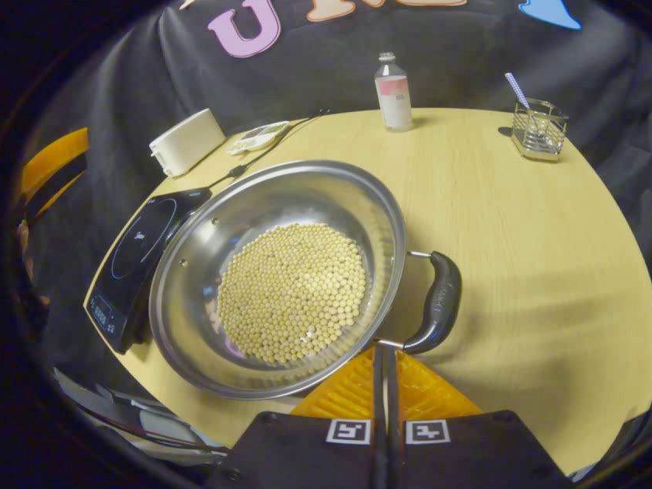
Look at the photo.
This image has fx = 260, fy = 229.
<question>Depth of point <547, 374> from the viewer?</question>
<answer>Its depth is about 12.5 cm.</answer>
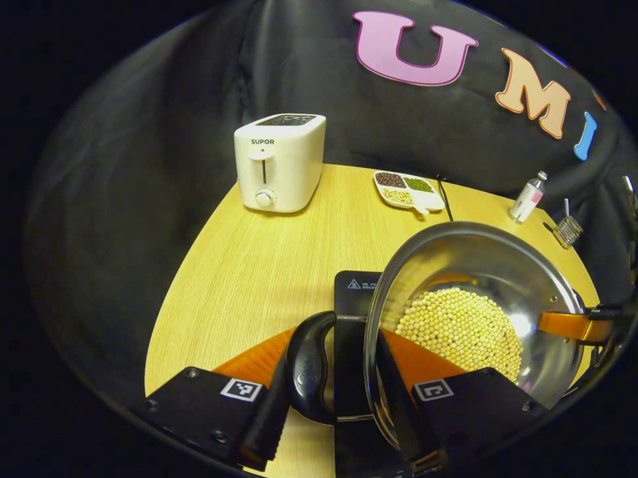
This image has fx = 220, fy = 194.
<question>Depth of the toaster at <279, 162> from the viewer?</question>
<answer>Its depth is about 28.4 cm.</answer>
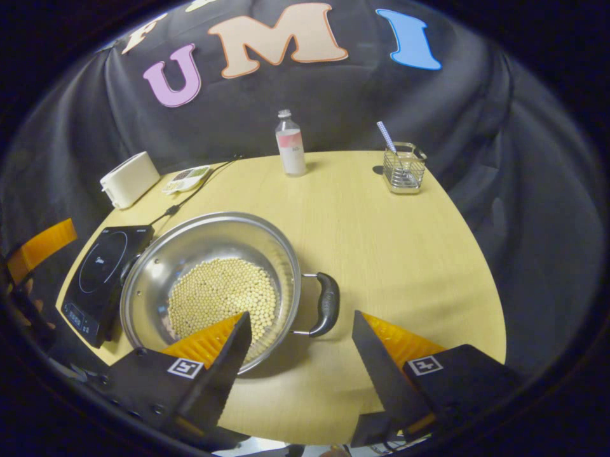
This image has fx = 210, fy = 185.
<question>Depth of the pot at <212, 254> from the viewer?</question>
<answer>Its depth is about 33.7 cm.</answer>
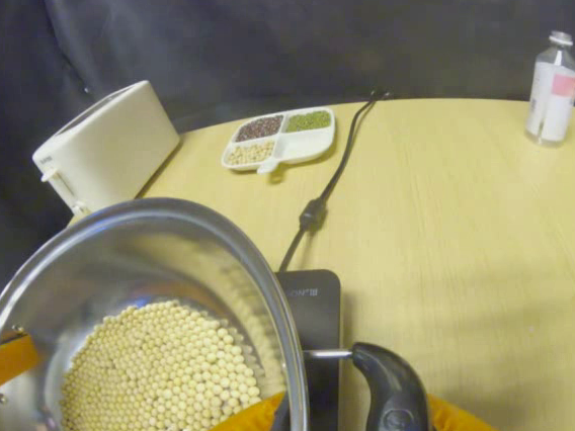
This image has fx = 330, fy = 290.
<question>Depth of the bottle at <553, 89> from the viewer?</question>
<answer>Its depth is about 28.0 cm.</answer>
